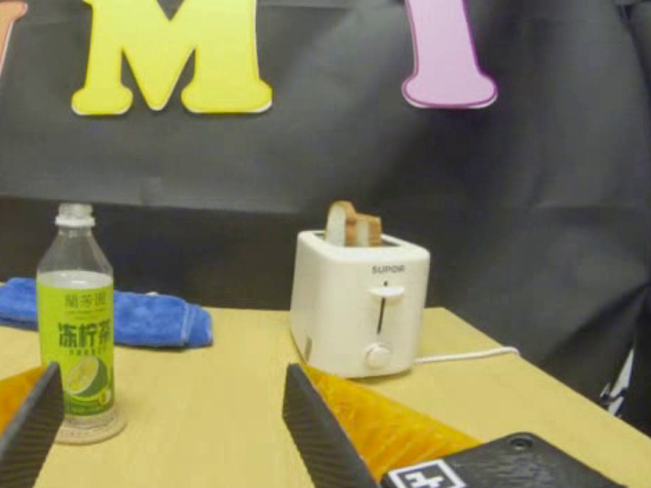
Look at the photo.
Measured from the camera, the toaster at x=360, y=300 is 45.8 cm away.
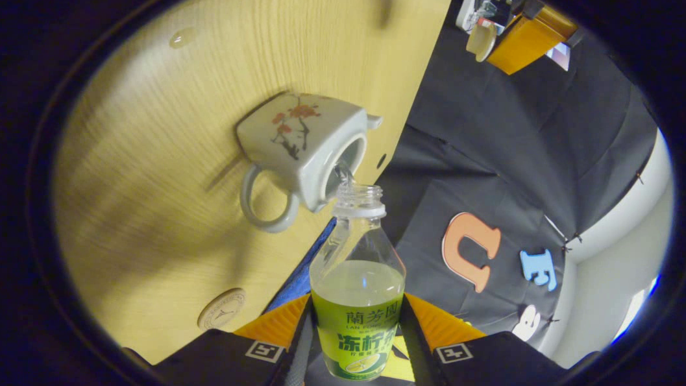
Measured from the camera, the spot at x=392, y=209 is 73.2 cm away.
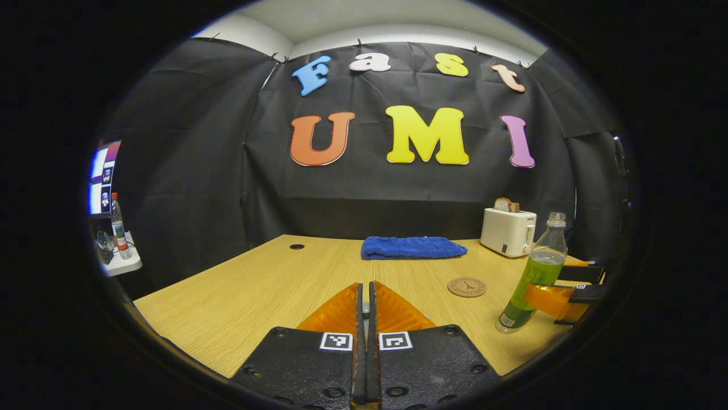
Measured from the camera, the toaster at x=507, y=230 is 42.2 cm away.
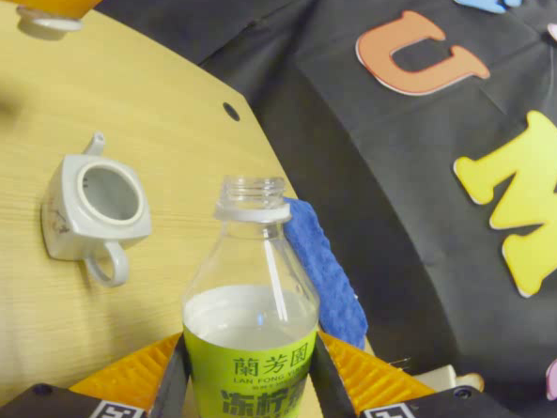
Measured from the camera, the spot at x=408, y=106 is 63.9 cm away.
